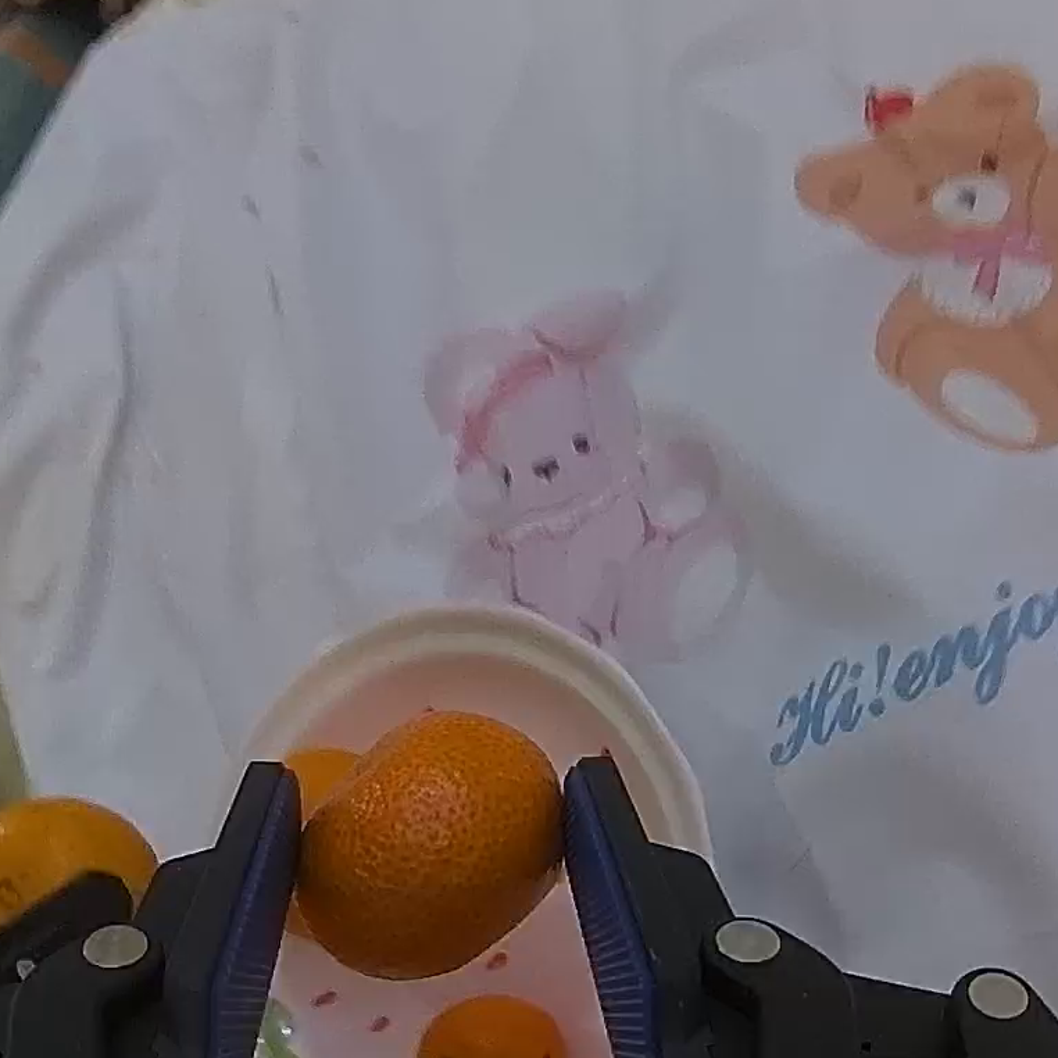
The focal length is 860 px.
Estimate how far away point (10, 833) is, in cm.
20.5
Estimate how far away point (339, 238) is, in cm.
37.4
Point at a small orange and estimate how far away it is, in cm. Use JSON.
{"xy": [492, 1055], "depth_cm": 20.3}
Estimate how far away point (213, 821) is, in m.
0.302
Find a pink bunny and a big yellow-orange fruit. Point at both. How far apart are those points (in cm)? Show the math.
Pink bunny: pixel (592, 524), depth ≈ 26.9 cm
Big yellow-orange fruit: pixel (431, 855), depth ≈ 11.1 cm
Difference in the image plane ≈ 7.3 cm
Depth difference = 26.9 - 11.1 = 15.8 cm
Total distance = √(difference in the image plane² + depth difference²) = √(7.3² + 15.8²) = 17.4 cm
